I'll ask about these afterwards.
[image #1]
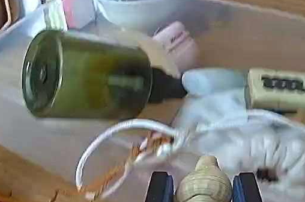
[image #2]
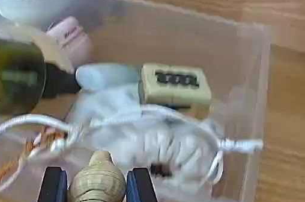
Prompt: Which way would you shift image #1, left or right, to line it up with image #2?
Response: left

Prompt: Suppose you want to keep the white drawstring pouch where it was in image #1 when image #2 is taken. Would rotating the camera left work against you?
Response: no

